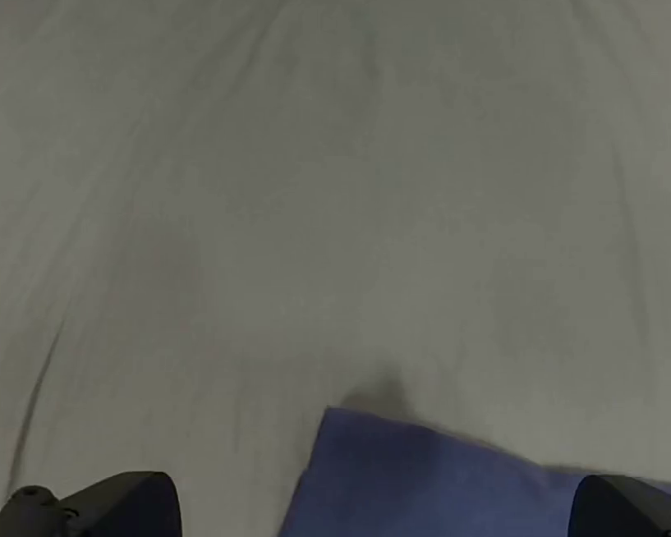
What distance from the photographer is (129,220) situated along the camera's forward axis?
0.790 feet

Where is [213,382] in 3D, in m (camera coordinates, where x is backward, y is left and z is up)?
(-0.191, 0.052, -0.048)

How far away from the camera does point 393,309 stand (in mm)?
209

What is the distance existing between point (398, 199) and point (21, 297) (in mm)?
210

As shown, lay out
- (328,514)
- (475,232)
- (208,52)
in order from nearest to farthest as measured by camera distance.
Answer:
(328,514) < (475,232) < (208,52)

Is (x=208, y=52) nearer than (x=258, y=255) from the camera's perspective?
No

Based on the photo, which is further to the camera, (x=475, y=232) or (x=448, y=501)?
(x=475, y=232)

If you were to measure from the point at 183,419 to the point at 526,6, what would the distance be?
1.473 ft

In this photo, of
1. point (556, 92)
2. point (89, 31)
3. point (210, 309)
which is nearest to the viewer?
point (210, 309)

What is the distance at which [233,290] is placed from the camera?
216 mm

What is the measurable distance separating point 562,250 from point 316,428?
0.15 m

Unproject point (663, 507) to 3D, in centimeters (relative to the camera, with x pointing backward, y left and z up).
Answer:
(-6.7, -6.2, -4.6)

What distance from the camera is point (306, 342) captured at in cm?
20.1

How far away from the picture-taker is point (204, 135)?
10.85 inches

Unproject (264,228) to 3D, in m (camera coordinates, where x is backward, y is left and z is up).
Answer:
(-0.235, 0.036, 0.020)

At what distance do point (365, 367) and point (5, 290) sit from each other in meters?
0.20

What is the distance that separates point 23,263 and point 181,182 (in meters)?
0.10

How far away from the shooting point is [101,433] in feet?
0.58

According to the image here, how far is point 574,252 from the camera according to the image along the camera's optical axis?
22.4 cm

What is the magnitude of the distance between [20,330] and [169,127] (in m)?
0.15

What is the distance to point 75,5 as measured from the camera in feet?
1.36

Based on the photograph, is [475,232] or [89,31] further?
[89,31]

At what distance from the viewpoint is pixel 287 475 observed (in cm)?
17.0
